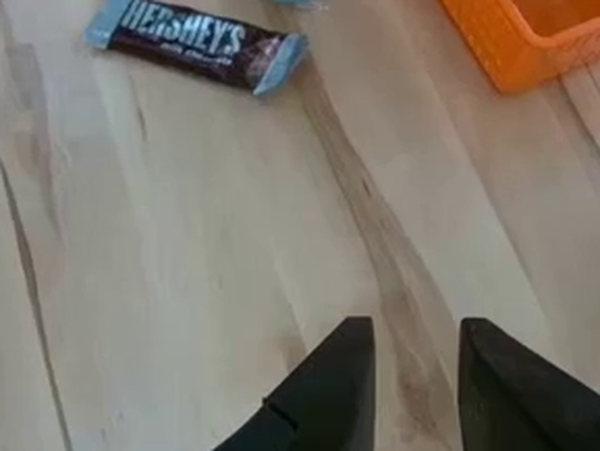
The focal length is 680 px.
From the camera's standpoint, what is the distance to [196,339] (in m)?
0.246

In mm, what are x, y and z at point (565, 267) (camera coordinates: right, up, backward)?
(103, -16, -254)

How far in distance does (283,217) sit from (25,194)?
98 mm

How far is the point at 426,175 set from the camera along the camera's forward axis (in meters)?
0.269

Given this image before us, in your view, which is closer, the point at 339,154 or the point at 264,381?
the point at 264,381

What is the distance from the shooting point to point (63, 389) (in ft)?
0.789

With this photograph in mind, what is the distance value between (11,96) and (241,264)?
0.118 meters

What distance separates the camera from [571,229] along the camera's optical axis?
259 millimetres

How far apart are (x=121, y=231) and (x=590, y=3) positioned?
22.7 centimetres

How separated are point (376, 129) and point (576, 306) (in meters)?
0.105

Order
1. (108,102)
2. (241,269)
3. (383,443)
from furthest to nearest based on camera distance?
(108,102)
(241,269)
(383,443)

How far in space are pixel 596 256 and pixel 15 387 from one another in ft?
0.716

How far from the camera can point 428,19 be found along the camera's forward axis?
11.73 inches

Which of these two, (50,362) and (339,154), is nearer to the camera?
(50,362)

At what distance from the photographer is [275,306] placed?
0.250m

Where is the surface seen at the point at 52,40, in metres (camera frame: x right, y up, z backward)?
(-0.102, 0.077, -0.296)

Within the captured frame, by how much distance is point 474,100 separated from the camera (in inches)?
11.10

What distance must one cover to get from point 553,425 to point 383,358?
176 millimetres

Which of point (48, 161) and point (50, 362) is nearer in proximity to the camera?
point (50, 362)

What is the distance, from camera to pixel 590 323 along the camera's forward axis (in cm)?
24.5

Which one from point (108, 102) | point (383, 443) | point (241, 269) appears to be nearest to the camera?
point (383, 443)

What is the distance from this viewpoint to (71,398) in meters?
0.240

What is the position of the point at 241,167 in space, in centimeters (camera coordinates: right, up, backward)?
(-2.2, 2.3, -27.2)
